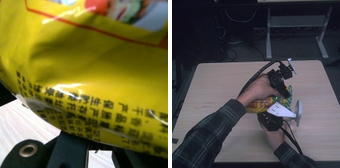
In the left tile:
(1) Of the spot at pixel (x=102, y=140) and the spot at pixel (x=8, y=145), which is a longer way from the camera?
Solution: the spot at pixel (x=8, y=145)
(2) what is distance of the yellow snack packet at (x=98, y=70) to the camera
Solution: roughly 0.055 metres
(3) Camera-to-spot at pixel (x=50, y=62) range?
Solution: roughly 0.055 metres
